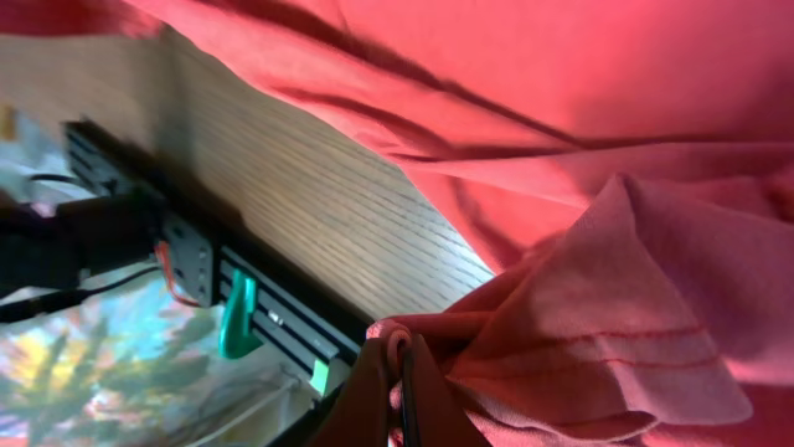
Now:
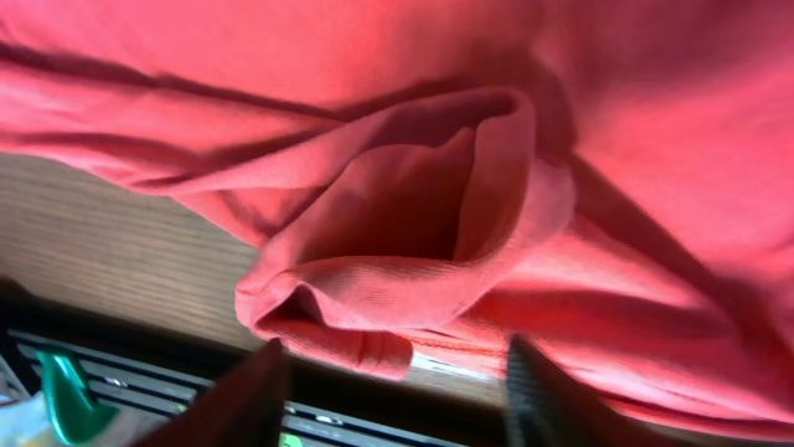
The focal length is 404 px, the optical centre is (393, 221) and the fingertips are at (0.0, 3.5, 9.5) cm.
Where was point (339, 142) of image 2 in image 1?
[582, 164]
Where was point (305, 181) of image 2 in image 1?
[537, 191]
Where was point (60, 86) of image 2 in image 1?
[372, 73]
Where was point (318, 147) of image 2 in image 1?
[560, 163]
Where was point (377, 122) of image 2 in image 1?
[626, 154]
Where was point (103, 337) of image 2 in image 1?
[284, 277]
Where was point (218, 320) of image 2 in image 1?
[383, 298]
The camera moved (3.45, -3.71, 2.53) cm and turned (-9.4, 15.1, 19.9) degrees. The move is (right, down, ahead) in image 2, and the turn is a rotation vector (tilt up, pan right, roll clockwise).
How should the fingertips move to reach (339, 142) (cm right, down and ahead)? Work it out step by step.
Match in image 1: (582, 164)
Lens distortion: small
With the camera's turn undone = (582, 164) rotated by (9.4, -15.1, -19.9) degrees = (431, 60)
Parallax in x = 431 - 339 = 92 px
Pixels from centre = 431 - 393 = 38 px
Depth = (focal length * move right - pixels from centre * move ahead) / parallax = (404 * 3.45 - 38 * 2.53) / 92 = (1393.8 - 96.14) / 92 = 1297.66 / 92 = 14.1 cm
Right of the camera = (x - centre x) * depth / focal length = (339 - 393) * 14.1 / 404 = -1.9 cm
Down from the camera = (y - centre y) * depth / focal length = (142 - 221) * 14.1 / 404 = -2.8 cm
From the fingertips = (right, down, depth) - fingertips = (-1.9, -2.8, 14.1) - (0.0, 3.5, 9.5) = (-1.9, -6.3, 4.6) cm
Between the fingers? no
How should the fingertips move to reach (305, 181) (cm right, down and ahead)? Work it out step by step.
Match in image 1: (537, 191)
Lens distortion: small
With the camera's turn undone = (537, 191) rotated by (9.4, -15.1, -19.9) degrees = (400, 98)
Parallax in x = 400 - 305 = 95 px
Pixels from centre = 400 - 393 = 7 px
Depth = (focal length * move right - pixels from centre * move ahead) / parallax = (404 * 3.45 - 7 * 2.53) / 95 = (1393.8 - 17.71) / 95 = 1376.09 / 95 = 14.5 cm
Right of the camera = (x - centre x) * depth / focal length = (305 - 393) * 14.5 / 404 = -3.2 cm
Down from the camera = (y - centre y) * depth / focal length = (181 - 221) * 14.5 / 404 = -1.4 cm
From the fingertips = (right, down, depth) - fingertips = (-3.2, -1.4, 14.5) - (0.0, 3.5, 9.5) = (-3.2, -4.9, 5.0) cm
Between the fingers? no
